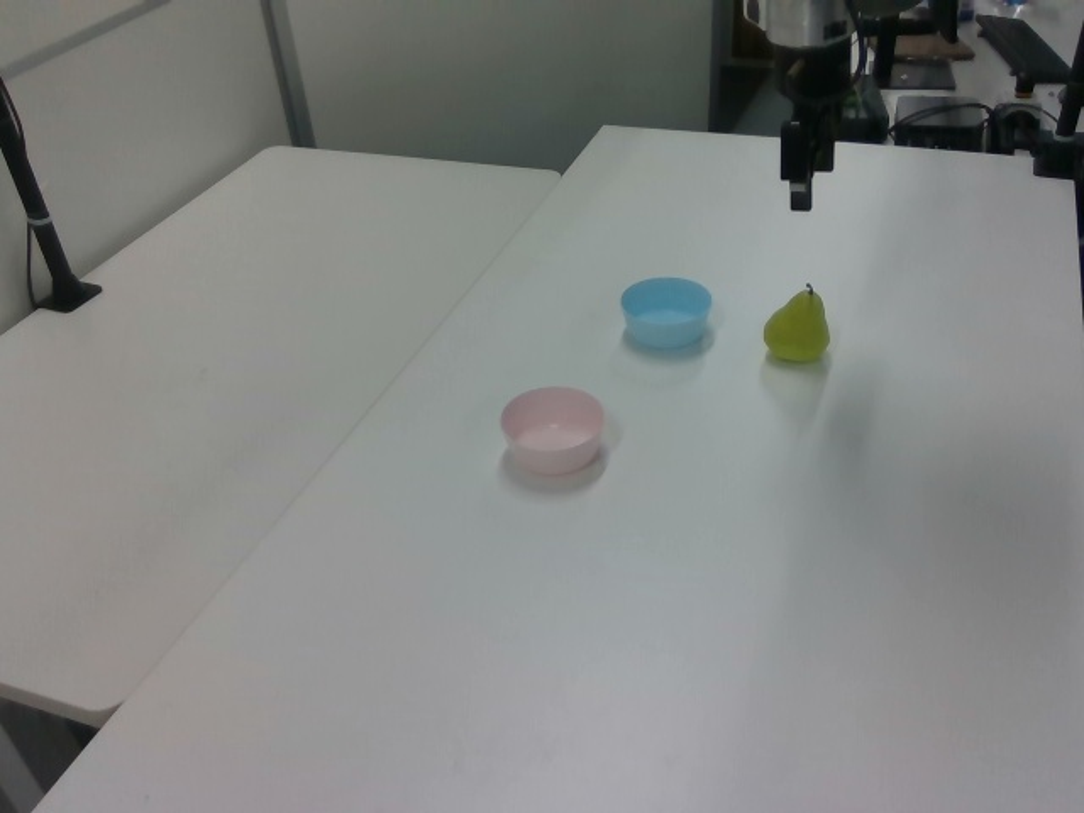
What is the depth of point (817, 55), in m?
1.003
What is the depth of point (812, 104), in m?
1.023
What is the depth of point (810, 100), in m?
1.022
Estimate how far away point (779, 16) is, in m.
0.982
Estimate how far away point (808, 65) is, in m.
1.002
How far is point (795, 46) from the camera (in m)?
0.989
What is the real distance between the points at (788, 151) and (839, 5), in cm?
14.0
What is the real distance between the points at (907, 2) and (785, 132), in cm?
18.8
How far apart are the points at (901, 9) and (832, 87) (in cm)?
15.3
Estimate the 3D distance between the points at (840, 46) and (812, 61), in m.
0.039
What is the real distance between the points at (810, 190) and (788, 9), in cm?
18.4
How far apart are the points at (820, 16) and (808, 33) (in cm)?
1.8
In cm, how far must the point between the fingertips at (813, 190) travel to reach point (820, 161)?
4.5
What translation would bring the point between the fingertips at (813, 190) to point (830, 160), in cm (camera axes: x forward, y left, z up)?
1.7, -2.3, 3.7
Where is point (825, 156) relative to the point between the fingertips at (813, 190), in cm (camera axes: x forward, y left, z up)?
1.7, -1.7, 4.1
